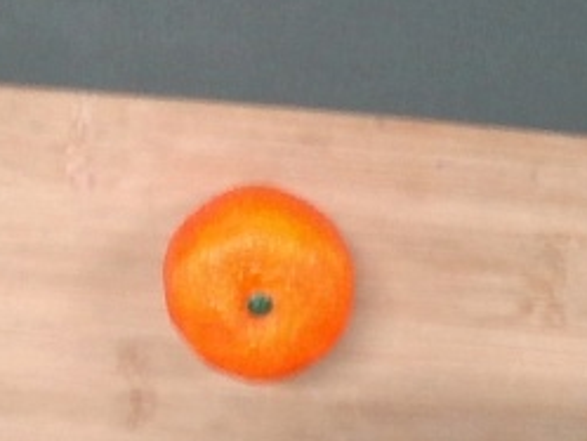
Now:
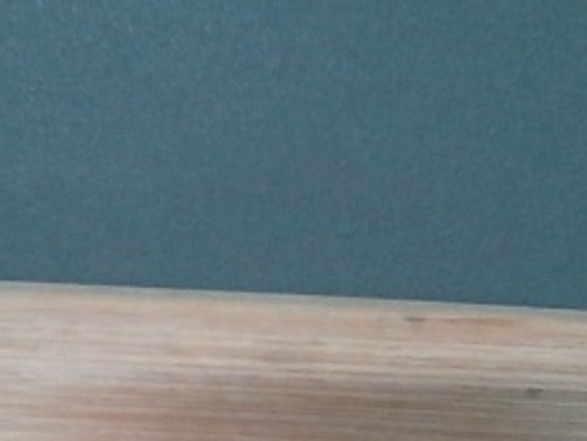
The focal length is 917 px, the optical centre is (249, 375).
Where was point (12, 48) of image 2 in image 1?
out of view
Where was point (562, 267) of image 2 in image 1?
[461, 103]
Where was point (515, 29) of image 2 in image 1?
out of view
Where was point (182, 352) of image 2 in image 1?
[258, 137]
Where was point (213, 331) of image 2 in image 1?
[275, 127]
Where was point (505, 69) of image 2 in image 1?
out of view
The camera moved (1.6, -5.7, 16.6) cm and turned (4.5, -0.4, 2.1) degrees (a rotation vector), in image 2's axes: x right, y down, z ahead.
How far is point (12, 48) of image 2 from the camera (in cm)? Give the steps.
Match in image 1: out of view, so can't triangulate
Estimated depth ≈ 17.9 cm
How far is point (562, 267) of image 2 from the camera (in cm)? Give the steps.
Match in image 1: (461, 103)
Lens distortion: small
Without the rotation = (461, 103) rotated by (-4.5, 0.4, -2.1) degrees = (455, 172)
Parallax in x = 455 - 562 = -107 px
Pixels from centre = 455 - 249 = 206 px
Depth = (focal length × move right - pixels from centre × move ahead) / parallax = (917 × 1.6 - 206 × 16.6) / (-107) = (1467.2 - 3419.6) / (-107) = -1952.4 / (-107) = 18.2 cm
